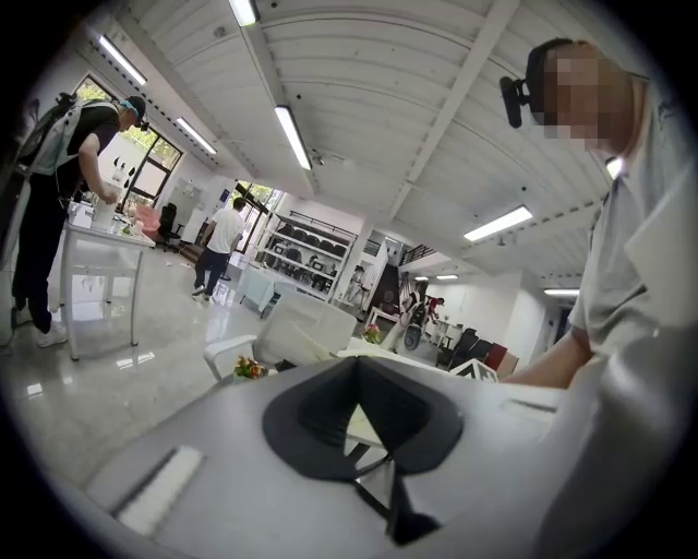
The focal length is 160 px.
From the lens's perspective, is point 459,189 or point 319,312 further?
point 459,189

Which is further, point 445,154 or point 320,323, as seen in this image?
point 445,154

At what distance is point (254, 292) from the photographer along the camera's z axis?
7.829 ft

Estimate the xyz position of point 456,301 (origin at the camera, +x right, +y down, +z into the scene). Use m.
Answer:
(3.300, 0.779, 4.669)

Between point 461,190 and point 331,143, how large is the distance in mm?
2133

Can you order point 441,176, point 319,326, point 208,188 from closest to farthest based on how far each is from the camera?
point 319,326
point 441,176
point 208,188

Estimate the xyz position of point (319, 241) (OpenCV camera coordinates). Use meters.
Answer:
(-0.707, -0.755, 3.390)

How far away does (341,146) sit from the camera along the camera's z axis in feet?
7.085

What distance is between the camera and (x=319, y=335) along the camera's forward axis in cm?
84.8

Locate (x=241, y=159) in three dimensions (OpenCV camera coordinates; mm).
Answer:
(-2704, -2872, 3037)

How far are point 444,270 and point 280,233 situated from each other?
494.6 cm

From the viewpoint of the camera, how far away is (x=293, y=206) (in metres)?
5.075

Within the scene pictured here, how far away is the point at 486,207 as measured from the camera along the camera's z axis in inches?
79.94

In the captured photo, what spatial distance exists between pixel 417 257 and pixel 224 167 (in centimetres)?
674.5

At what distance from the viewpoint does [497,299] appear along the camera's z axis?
3.279 meters

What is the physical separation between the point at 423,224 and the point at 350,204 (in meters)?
1.814

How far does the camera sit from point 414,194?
2635mm

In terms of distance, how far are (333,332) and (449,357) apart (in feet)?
12.956

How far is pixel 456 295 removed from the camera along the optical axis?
4787 mm

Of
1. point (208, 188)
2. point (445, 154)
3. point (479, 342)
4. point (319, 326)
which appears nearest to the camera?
point (319, 326)

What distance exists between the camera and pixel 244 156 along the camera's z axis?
3053mm

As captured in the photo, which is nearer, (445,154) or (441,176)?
(445,154)

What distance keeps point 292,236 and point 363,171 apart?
6.405ft
